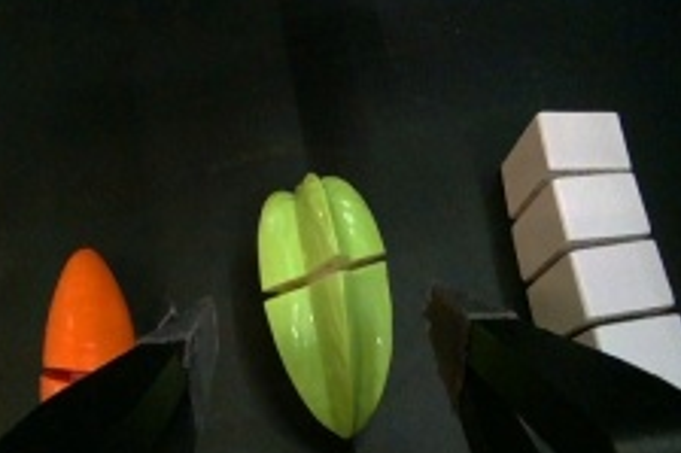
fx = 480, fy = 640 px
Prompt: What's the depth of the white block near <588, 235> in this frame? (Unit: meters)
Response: ~0.181 m

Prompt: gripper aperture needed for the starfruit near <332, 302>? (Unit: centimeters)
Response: ~4.6 cm

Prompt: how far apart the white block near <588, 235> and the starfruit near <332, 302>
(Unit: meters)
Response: ~0.101 m

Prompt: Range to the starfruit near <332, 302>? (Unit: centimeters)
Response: ~16.8 cm

